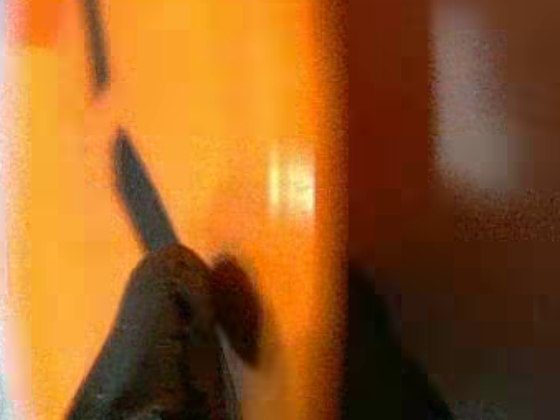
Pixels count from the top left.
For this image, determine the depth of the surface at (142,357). About 6.6 cm
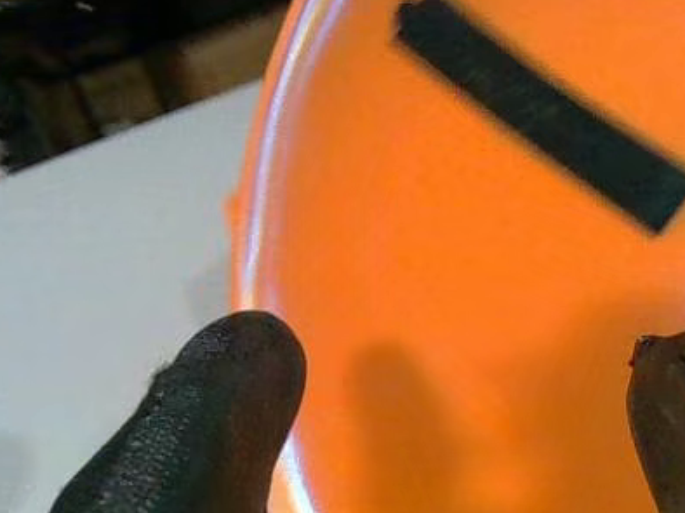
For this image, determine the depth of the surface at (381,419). About 14.9 cm
